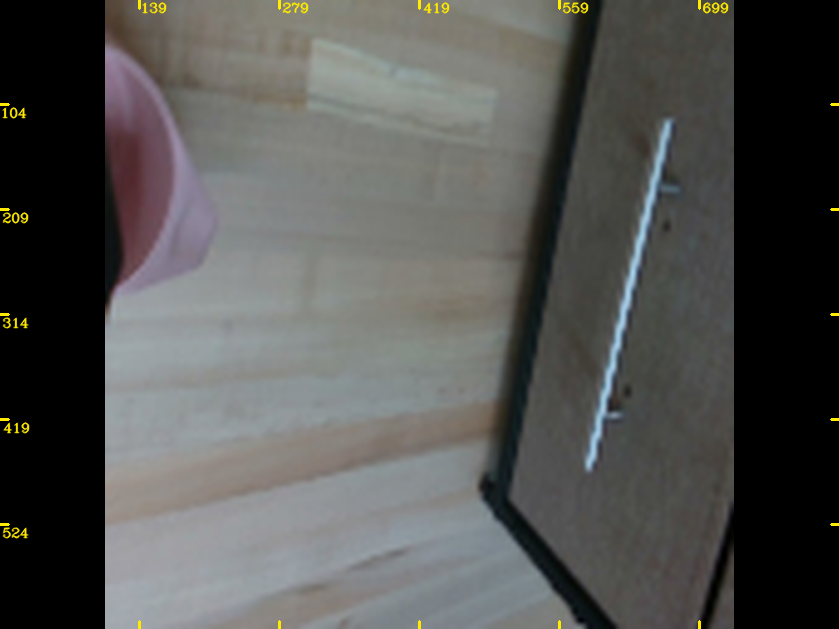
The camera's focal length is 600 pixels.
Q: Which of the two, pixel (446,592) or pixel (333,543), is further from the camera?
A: Pixel (446,592).
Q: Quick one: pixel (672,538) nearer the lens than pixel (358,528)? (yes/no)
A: Yes.
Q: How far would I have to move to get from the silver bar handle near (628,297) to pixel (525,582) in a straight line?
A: 0.349 meters.
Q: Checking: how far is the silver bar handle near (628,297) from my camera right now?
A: 0.486 meters.
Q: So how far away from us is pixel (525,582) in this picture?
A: 0.727 meters.
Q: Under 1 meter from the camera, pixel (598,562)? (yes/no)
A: Yes.
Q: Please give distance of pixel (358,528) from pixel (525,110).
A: 0.323 meters.
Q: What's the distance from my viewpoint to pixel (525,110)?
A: 0.555 meters.
